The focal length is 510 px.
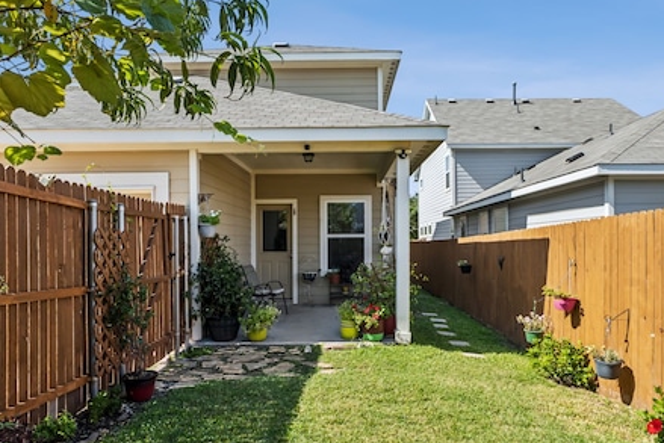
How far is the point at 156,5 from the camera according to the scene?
109 cm

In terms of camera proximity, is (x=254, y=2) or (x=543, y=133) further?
(x=543, y=133)

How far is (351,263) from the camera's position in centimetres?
1094

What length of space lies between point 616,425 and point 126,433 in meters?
3.73

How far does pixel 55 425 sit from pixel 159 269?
268 cm

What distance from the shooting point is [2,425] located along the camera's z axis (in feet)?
8.70

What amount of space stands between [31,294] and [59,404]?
100 centimetres

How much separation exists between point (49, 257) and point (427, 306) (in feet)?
29.7

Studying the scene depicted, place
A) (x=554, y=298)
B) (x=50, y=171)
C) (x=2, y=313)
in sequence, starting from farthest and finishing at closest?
1. (x=50, y=171)
2. (x=554, y=298)
3. (x=2, y=313)

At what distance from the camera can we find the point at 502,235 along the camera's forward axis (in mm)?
8622

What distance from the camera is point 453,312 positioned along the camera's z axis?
1070 centimetres

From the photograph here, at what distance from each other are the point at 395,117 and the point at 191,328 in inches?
159

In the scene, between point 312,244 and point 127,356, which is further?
point 312,244

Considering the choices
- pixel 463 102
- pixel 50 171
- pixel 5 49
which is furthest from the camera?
pixel 463 102

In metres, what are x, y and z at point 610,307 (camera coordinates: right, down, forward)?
(2.66, 0.83, 4.83)

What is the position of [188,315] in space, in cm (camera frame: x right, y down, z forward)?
(-195, 128, 695)

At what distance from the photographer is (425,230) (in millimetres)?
23692

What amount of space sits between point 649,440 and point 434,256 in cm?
1116

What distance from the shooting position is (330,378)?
5.18 m

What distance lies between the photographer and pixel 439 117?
62.6 ft

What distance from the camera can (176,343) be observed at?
6515 millimetres

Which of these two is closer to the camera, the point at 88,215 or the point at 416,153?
the point at 88,215

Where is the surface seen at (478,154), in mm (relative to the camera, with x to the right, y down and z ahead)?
(4811, -2167, 16806)
